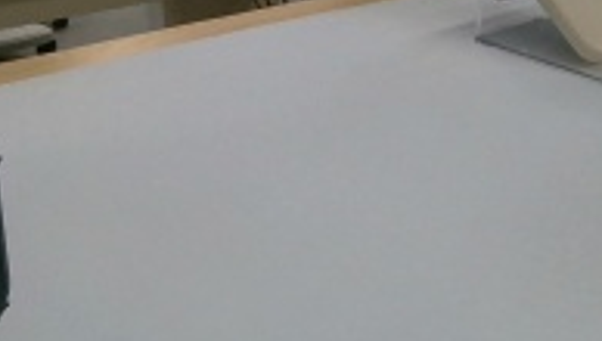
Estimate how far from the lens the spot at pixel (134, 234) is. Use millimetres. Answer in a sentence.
The estimated depth of the spot at pixel (134, 234) from the camera is 294 mm.
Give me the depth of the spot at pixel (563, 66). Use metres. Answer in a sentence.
The spot at pixel (563, 66) appears at a camera distance of 0.482 m.
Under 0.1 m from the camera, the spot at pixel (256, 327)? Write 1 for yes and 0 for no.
0
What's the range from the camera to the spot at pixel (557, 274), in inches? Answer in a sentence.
In this image, the depth of the spot at pixel (557, 274) is roughly 11.1 in.
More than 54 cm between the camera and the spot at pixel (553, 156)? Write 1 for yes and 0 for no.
0
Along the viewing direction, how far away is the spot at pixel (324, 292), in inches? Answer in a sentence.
From the lens, the spot at pixel (324, 292) is about 10.5 in away.
